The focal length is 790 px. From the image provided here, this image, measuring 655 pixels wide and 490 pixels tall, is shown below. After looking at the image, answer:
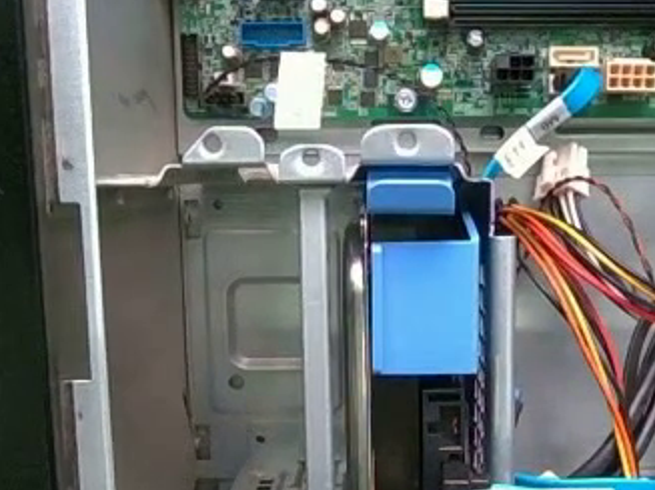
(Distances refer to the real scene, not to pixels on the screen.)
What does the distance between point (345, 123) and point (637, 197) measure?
0.377ft

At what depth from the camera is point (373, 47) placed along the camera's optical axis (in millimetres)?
285

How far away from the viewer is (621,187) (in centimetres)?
29.4

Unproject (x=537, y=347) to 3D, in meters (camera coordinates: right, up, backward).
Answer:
(0.083, -0.040, -0.305)

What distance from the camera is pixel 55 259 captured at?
14.3cm

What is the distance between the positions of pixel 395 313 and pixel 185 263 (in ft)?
0.570

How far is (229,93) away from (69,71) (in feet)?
0.482

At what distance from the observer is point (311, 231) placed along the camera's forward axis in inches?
6.13

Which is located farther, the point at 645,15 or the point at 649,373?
the point at 645,15

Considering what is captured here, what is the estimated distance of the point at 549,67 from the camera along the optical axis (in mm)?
279

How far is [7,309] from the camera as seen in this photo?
5.53 inches

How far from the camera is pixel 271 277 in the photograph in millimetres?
310

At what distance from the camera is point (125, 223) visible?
241 mm

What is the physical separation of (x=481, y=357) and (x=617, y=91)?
0.152m

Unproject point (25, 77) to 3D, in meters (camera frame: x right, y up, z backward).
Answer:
(-0.050, 0.028, -0.137)

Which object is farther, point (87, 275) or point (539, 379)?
point (539, 379)

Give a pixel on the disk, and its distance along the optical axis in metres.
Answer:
(427, 367), 0.153 metres

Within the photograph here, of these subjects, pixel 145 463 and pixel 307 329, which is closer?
pixel 307 329
